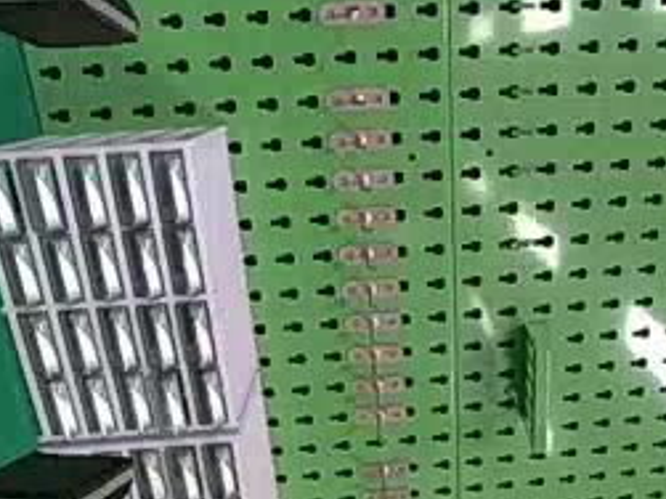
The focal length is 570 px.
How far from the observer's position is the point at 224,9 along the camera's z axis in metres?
0.68

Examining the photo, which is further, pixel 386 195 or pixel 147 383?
pixel 386 195

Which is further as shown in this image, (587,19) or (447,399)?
(447,399)

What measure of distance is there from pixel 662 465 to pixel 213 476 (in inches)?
27.06

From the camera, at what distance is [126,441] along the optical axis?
2.261ft

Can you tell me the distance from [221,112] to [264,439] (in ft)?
1.47

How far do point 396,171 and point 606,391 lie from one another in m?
0.47

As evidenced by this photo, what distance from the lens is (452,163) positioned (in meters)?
0.72

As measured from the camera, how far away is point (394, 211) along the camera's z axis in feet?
2.45

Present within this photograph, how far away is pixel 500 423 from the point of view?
0.84 metres

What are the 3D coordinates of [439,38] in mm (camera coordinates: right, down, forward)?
(129, -254, 677)

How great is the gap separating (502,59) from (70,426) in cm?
66.2

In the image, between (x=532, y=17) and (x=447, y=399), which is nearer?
(x=532, y=17)

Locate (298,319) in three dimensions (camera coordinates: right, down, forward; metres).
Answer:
(-0.044, 0.097, 0.802)

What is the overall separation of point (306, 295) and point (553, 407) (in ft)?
1.33

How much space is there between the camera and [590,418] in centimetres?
82.9

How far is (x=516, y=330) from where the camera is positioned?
79.1 cm

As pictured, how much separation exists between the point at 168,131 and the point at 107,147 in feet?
0.38

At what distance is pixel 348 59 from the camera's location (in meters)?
0.71

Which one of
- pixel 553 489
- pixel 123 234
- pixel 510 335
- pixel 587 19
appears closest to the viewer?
pixel 123 234

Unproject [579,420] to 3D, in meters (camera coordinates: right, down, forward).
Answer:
(0.376, 0.261, 0.831)

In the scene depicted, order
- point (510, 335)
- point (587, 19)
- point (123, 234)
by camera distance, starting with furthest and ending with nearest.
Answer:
point (510, 335)
point (587, 19)
point (123, 234)

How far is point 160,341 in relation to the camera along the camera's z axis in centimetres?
64.4
